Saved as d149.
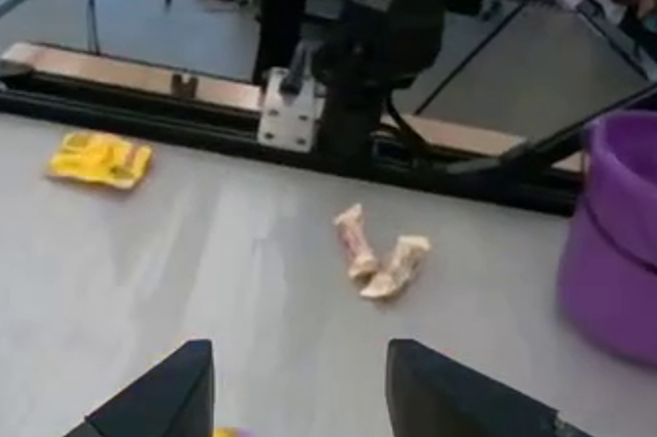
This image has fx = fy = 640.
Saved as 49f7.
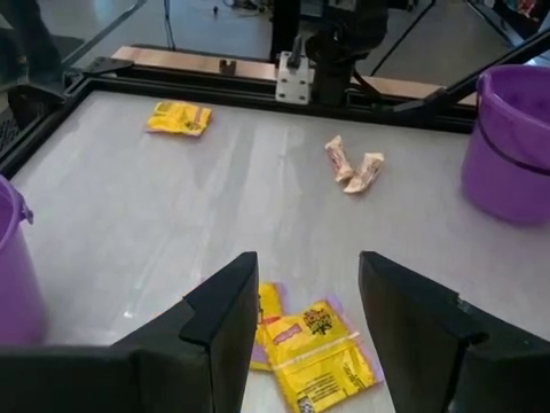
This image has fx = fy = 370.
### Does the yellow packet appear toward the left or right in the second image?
left

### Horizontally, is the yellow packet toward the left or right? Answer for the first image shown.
left

